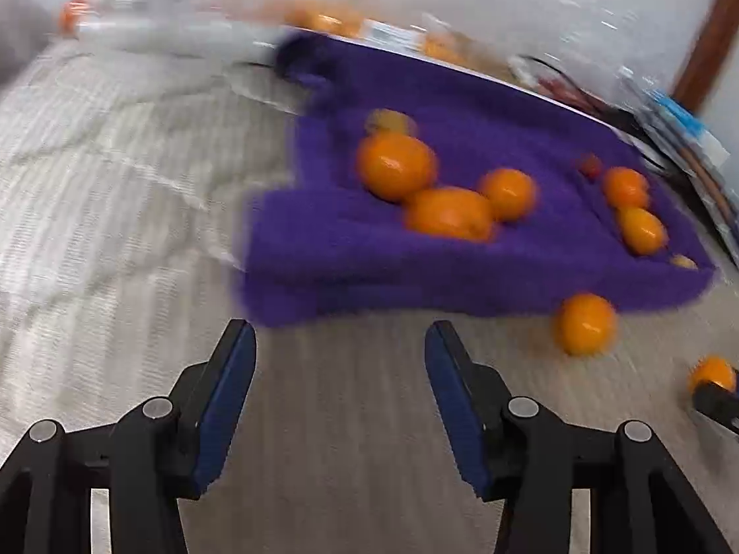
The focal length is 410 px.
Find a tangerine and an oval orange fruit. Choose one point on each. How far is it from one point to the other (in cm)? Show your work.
Tangerine: at (393, 165), depth ≈ 20.6 cm
Oval orange fruit: at (511, 192), depth ≈ 22.2 cm
Offset across the image ≈ 7.3 cm
Depth offset = 22.2 - 20.6 = 1.6 cm
Total distance = √(offset across the image² + depth offset²) = √(7.3² + 1.6²) = 7.5 cm
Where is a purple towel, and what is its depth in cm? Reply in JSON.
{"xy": [327, 248], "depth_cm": 14.5}
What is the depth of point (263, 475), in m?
0.114
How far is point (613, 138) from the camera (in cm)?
35.3
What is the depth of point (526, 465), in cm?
5.9
